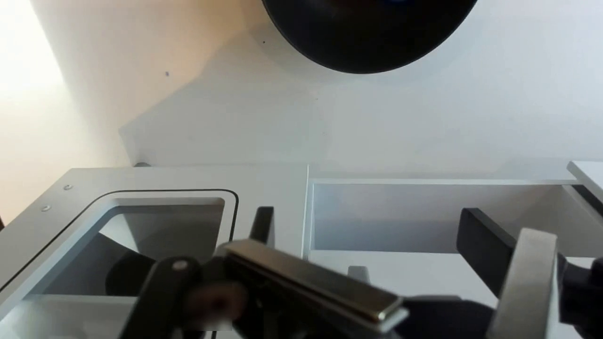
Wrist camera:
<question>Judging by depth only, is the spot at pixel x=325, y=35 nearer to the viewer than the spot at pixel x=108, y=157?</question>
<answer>Yes</answer>
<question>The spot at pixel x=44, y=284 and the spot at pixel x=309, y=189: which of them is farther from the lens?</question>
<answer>The spot at pixel x=309, y=189</answer>
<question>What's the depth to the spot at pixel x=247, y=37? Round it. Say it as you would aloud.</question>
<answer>Fourteen inches</answer>
